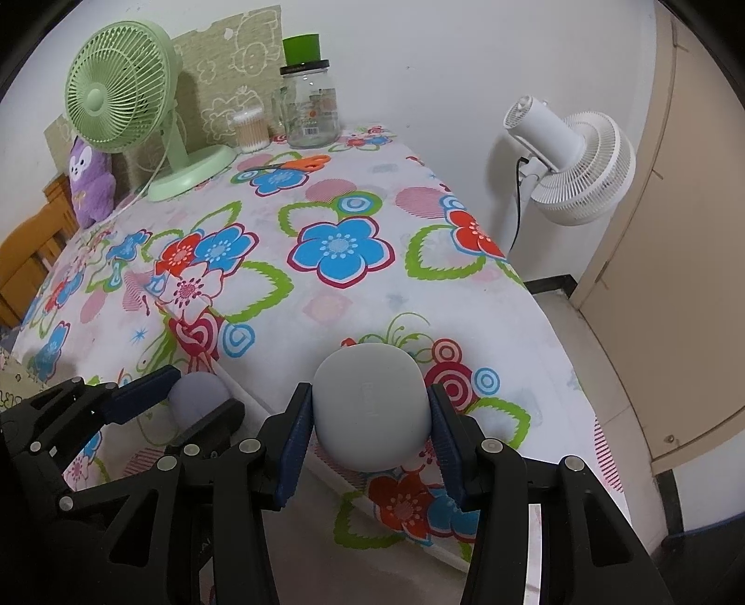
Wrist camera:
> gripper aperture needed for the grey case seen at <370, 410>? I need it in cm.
A grasp on the grey case seen at <370, 410> requires a jaw opening of about 4.4 cm.
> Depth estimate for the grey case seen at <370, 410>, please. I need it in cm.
From the lens, the grey case seen at <370, 410> is about 10.3 cm away.
